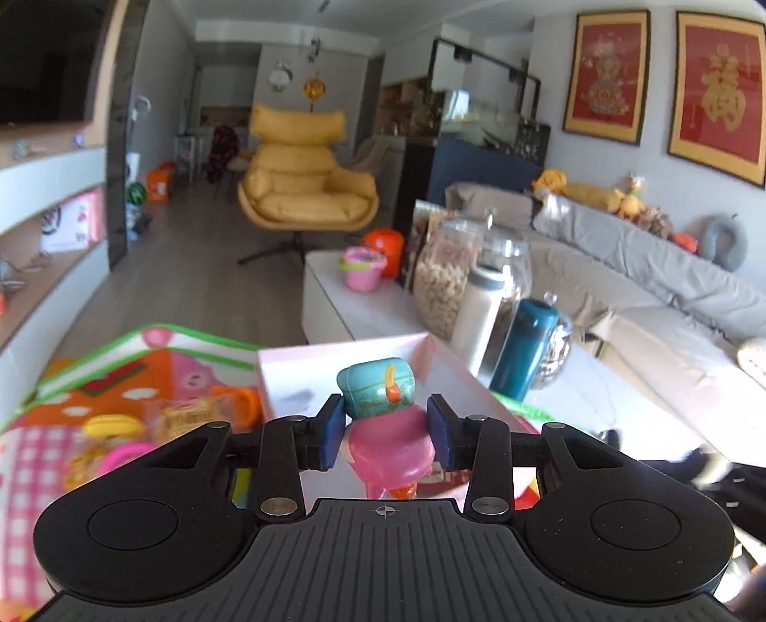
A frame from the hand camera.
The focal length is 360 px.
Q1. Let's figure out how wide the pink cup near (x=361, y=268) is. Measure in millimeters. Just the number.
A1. 110

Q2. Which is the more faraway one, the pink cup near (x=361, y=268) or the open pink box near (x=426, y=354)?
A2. pink cup

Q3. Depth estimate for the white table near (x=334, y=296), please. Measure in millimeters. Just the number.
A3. 899

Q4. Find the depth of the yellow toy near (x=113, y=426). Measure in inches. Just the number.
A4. 9.1

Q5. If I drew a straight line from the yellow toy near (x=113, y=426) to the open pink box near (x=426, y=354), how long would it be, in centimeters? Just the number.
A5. 33.4

